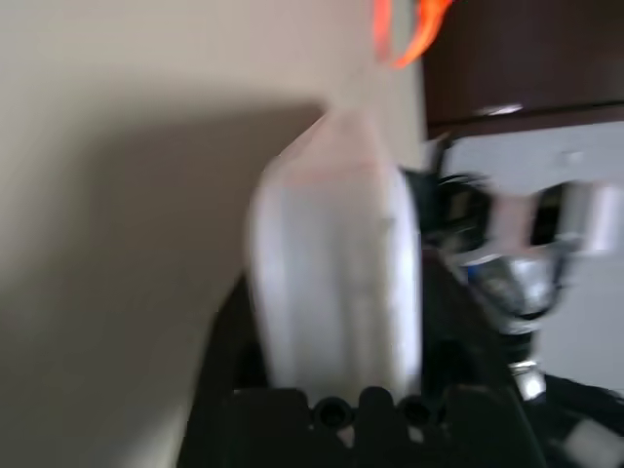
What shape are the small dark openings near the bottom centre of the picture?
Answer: Round
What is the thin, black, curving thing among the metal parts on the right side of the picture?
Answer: Cable
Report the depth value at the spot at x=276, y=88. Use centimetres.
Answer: 16.7 centimeters.
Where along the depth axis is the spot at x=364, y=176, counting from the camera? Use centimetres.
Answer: 7.1 centimeters.
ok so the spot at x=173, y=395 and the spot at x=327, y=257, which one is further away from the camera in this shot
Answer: The spot at x=173, y=395.
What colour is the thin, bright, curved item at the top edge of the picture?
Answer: Orange
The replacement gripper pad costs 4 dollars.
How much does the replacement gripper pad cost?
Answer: The replacement gripper pad costs 4 dollars.
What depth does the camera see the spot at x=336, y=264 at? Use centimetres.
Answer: 7.2 centimeters.
